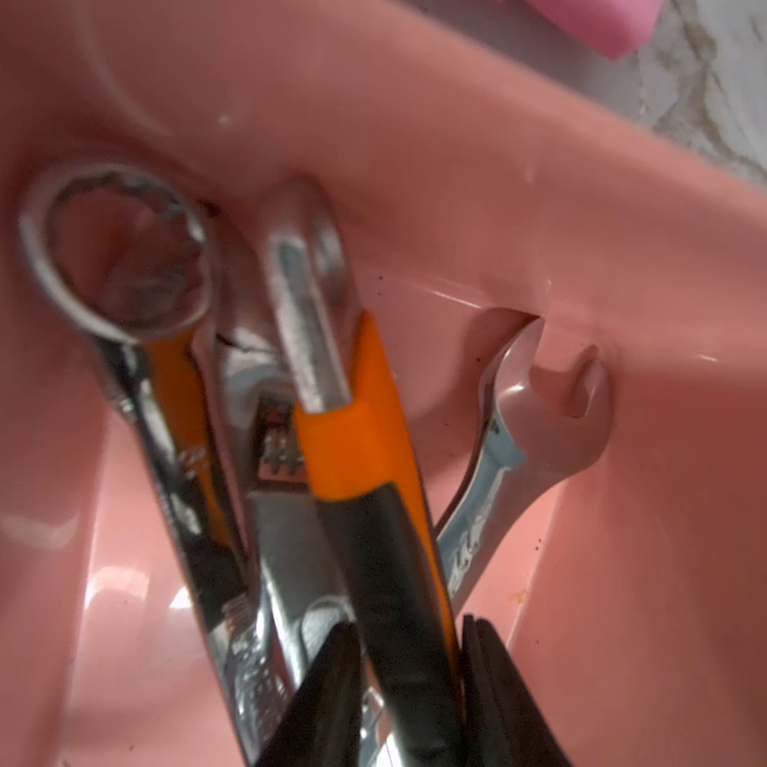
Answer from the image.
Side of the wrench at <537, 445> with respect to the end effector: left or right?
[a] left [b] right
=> b
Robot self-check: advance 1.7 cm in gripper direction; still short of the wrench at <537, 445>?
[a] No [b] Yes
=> b
